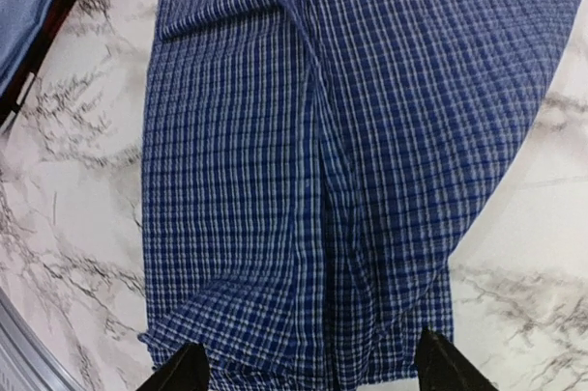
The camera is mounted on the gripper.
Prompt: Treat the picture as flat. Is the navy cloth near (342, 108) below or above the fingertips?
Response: Above.

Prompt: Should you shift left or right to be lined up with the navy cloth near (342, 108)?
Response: Right.

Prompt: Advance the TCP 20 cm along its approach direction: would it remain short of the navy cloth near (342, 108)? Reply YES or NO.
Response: NO.

